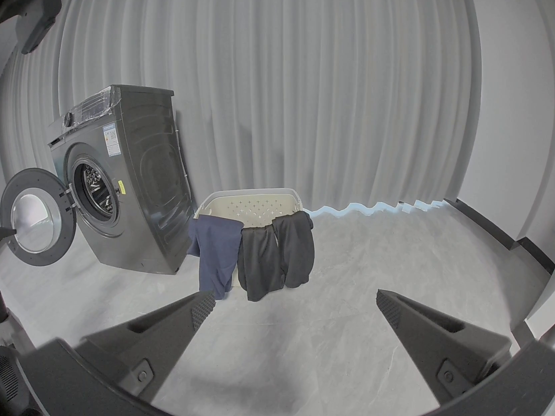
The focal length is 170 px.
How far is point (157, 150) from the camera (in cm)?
62.6
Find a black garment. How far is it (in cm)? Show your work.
Location: (292, 229)
Edge pixels: (280, 252), (314, 246)
Size in pixels = sqrt((314 - 280)^2 + (252 - 246)^2) = 35 px
Real size: about 11.2 cm
Depth = focal length * real size / size in pixels = 170 * 11.2 / 35 = 54.4 cm
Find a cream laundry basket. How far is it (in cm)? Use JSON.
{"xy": [256, 207], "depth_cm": 78.9}
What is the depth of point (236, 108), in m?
0.940
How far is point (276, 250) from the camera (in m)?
0.557
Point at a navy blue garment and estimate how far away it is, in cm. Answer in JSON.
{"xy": [216, 237], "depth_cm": 51.7}
